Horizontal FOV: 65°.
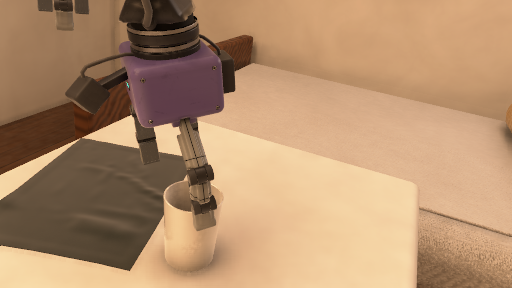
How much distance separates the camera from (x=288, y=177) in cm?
72.9

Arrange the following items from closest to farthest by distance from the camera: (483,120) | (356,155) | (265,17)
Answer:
(356,155)
(483,120)
(265,17)

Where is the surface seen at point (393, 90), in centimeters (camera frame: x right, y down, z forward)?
(83.1, -32.3, 243.9)

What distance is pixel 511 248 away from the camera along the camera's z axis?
1.098 metres

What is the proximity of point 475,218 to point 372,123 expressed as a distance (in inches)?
27.51

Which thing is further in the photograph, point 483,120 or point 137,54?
point 483,120

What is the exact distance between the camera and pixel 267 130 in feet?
5.106

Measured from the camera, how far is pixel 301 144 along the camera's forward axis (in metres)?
1.481

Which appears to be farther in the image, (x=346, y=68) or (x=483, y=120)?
(x=346, y=68)

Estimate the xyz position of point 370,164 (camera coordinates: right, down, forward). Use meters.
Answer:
(0.399, 0.071, 1.407)

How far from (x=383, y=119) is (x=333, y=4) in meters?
0.900

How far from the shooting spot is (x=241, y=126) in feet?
5.109

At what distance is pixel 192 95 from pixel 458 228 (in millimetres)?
1048

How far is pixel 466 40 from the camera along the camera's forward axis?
2.206m

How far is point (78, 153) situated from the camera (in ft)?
2.305

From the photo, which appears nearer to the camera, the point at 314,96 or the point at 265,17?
the point at 314,96

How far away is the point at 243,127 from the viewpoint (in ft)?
5.089

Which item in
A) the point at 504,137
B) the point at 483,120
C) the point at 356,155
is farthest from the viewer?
the point at 483,120

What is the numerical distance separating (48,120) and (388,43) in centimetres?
210.6

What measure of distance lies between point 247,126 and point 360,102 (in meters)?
0.756

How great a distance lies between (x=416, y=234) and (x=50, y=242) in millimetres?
523

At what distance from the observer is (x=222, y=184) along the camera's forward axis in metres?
0.676

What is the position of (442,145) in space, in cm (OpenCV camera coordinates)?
(76.9, 0.6, 166.4)
